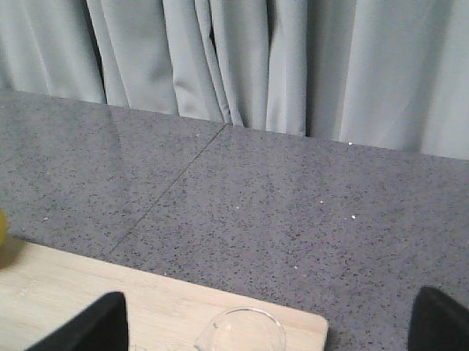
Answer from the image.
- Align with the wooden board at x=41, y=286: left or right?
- In this image, the wooden board at x=41, y=286 sits on the gripper's left.
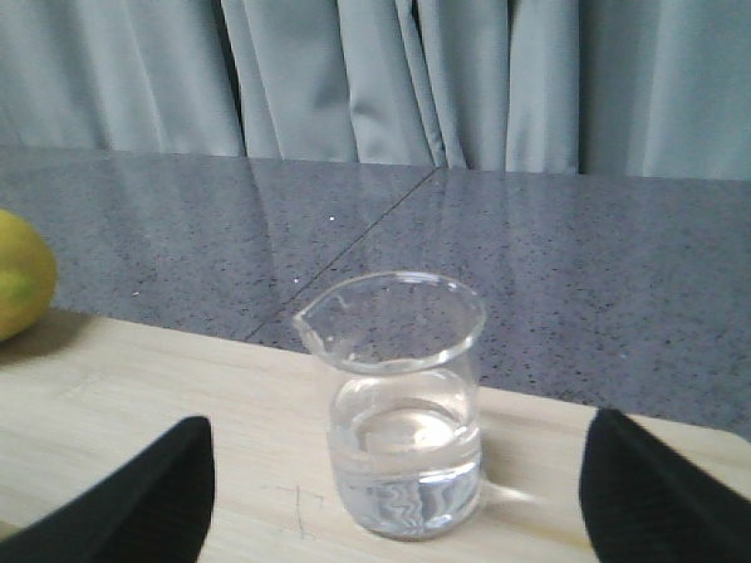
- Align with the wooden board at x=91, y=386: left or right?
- In this image, the wooden board at x=91, y=386 sits on the gripper's left.
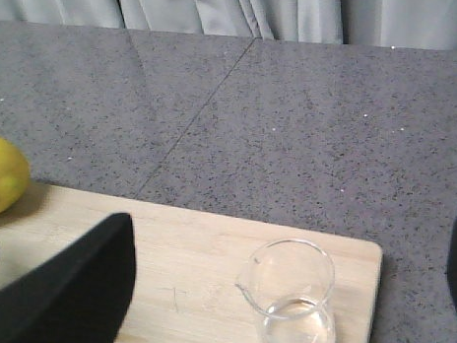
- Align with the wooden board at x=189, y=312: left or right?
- In this image, the wooden board at x=189, y=312 sits on the gripper's left.
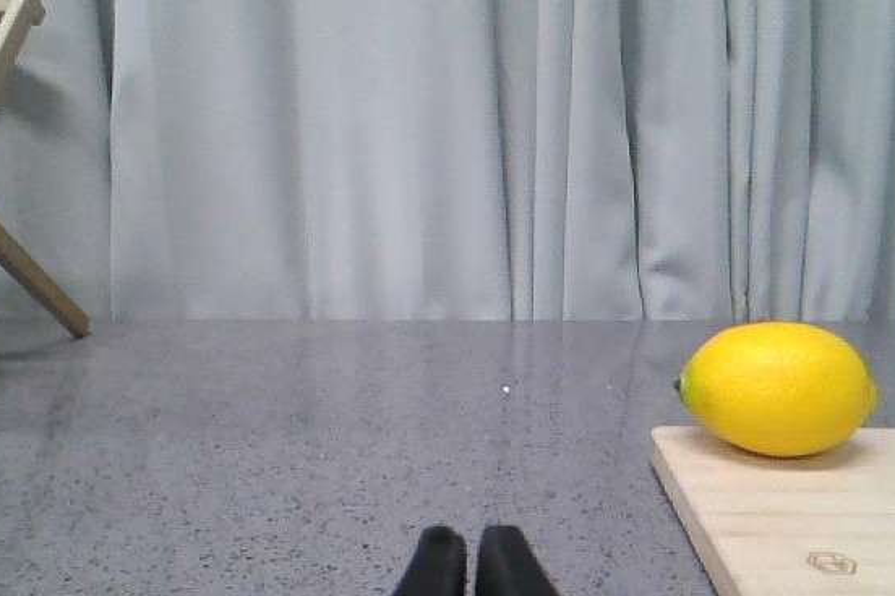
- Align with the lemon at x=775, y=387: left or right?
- In this image, the lemon at x=775, y=387 sits on the gripper's right.
